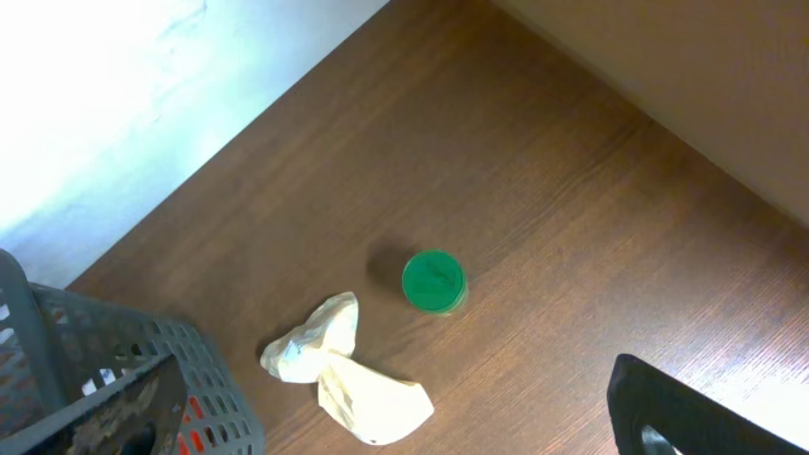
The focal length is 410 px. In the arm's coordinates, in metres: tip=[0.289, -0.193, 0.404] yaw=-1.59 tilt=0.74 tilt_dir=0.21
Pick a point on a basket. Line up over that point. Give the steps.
Basket: pixel (77, 340)
Spot straight below the gripper: (473, 354)
Gap right in the picture ≈ -0.312 m
Gap up in the picture ≈ 0.010 m
Picture right, in the arm's axes = (cos(yaw), sin(yaw)) = (cos(-1.59), sin(-1.59)) = (-0.019, -1.000)
Picture up, in the arm's axes = (-sin(yaw), cos(yaw)) = (1.000, -0.019)
Move = gap right · picture right + gap up · picture up = -0.312 · (-0.019, -1.000) + 0.010 · (1.000, -0.019) = (0.016, 0.312) m
New position = tip + move = (0.289, -0.193) + (0.016, 0.312) = (0.305, 0.119) m
Distance to move = √(0.016² + 0.312²) = 0.312 m
Lined up before moving (within 0.02 m)? 0.312 ≥ 0.02, so no
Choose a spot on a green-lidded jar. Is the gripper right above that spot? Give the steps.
Green-lidded jar: pixel (434, 278)
Spot straight below the gripper: (473, 354)
Gap right in the picture ≈ -0.035 m
Gap up in the picture ≈ 0.078 m
Picture right, in the arm's axes = (cos(yaw), sin(yaw)) = (cos(-1.59), sin(-1.59)) = (-0.019, -1.000)
Picture up, in the arm's axes = (-sin(yaw), cos(yaw)) = (1.000, -0.019)
Move = gap right · picture right + gap up · picture up = -0.035 · (-0.019, -1.000) + 0.078 · (1.000, -0.019) = (0.079, 0.034) m
New position = tip + move = (0.289, -0.193) + (0.079, 0.034) = (0.368, -0.159) m
Distance to move = √(0.079² + 0.034²) = 0.086 m
Lined up (within 0.02 m)? 0.086 ≥ 0.02, so no
